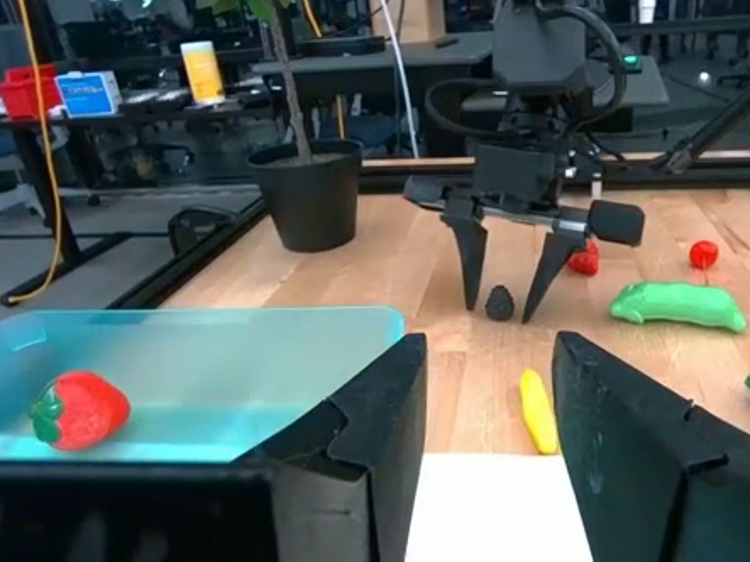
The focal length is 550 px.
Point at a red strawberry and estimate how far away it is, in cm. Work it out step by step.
Position in the image: (78, 412)
Edges: (49, 385), (103, 438)
Size in the image = sqrt((103 - 49)^2 + (438 - 385)^2) = 76 px
Physical size: about 4.4 cm
Depth = focal length * physical size / size in the image = 550 * 4.4 / 76 = 31.8 cm
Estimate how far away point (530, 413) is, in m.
0.329
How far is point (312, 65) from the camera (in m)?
1.086
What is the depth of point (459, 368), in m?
0.387
